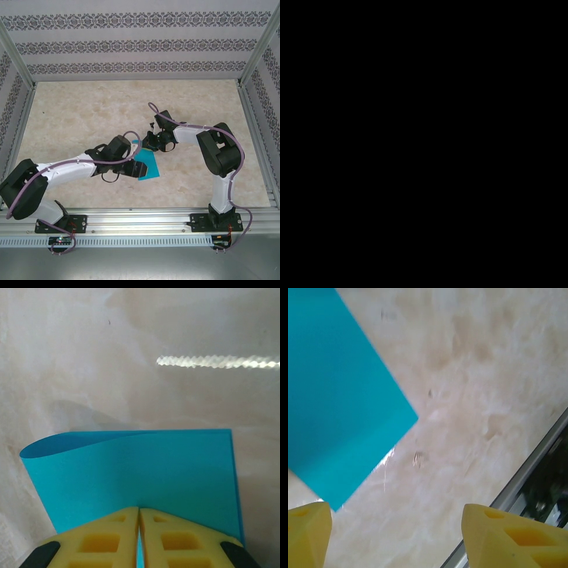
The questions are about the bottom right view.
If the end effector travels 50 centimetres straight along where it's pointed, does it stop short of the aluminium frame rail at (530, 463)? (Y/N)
N.
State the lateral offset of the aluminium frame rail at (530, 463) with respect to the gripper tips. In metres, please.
0.179 right
